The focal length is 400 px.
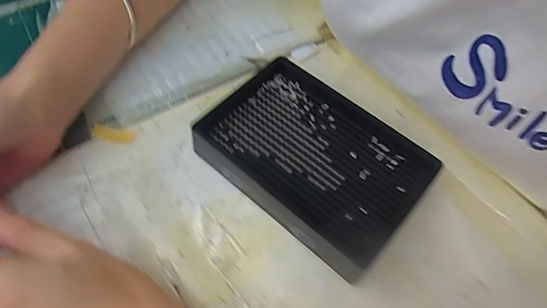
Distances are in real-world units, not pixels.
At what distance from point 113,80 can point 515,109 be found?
26.2 centimetres

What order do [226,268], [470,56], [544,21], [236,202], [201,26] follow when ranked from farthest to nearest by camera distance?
[201,26] > [236,202] > [226,268] > [470,56] > [544,21]

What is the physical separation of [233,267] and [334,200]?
2.87 inches

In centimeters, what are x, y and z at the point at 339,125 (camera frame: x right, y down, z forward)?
(4.6, -2.0, 27.4)

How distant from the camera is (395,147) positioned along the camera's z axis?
0.26m

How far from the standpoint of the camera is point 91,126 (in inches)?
11.11

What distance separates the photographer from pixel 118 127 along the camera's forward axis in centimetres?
28.4

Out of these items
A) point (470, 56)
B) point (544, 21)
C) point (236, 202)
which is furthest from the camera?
point (236, 202)

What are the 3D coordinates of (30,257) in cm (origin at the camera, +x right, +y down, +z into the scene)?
(-10.4, 4.4, 16.9)

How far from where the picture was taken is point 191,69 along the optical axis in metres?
0.31

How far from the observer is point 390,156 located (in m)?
0.26

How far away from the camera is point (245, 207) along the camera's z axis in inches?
10.18

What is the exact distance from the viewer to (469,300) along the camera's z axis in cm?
23.4

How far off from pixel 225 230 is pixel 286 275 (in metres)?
0.05

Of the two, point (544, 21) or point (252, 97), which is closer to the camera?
point (544, 21)

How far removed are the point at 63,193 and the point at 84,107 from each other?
66 mm

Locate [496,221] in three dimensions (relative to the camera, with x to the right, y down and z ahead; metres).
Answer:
(0.148, 0.045, 0.264)

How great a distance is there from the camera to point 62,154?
0.874 ft

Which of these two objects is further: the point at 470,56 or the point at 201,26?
the point at 201,26

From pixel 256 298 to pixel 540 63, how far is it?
0.610 feet

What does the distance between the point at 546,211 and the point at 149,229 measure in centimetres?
26.0

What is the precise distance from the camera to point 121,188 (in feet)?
0.85
